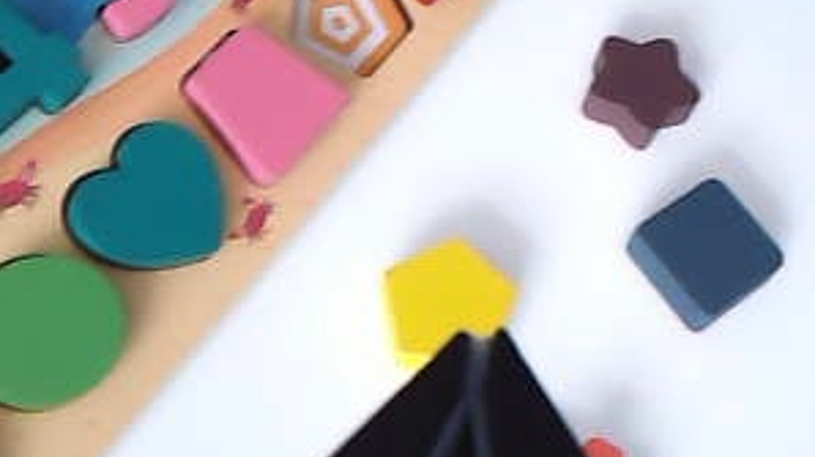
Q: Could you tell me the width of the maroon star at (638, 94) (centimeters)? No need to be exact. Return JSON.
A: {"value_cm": 3}
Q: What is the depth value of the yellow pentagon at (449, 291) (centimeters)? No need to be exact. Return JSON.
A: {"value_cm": 32}
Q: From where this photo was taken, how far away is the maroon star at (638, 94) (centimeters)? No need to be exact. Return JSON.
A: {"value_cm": 35}
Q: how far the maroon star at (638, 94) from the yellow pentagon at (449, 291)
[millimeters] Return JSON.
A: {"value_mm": 82}
